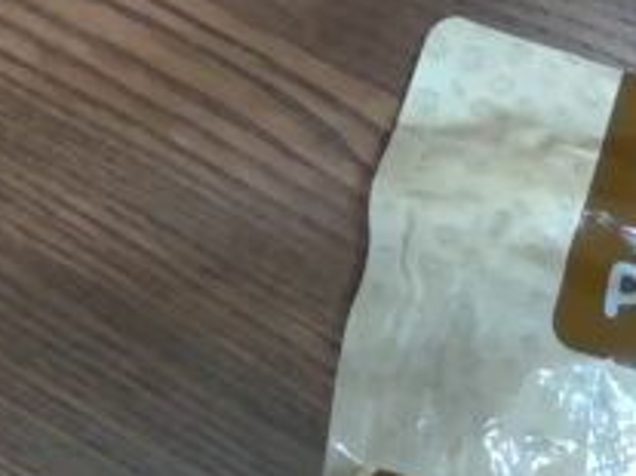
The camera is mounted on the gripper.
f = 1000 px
Question: If you measured straight from the spot at pixel column 102, row 320 to the spot at pixel column 419, row 462 with a ruler, what would you get, in cm? Answer in a sentence.
Answer: The Euclidean distance from the spot at pixel column 102, row 320 to the spot at pixel column 419, row 462 measures 8.2 cm.

Question: If you measured straight from the spot at pixel column 600, row 413 to the spot at pixel column 47, row 345 with a ruler, what would you get, in cm? Answer in a sentence.
Answer: The Euclidean distance from the spot at pixel column 600, row 413 to the spot at pixel column 47, row 345 measures 12.9 cm.

Question: If you measured straight from the spot at pixel column 339, row 109 to the spot at pixel column 407, row 142 with a ruler, what would you get, in cm? Answer in a sentence.
Answer: The Euclidean distance from the spot at pixel column 339, row 109 to the spot at pixel column 407, row 142 measures 1.8 cm.

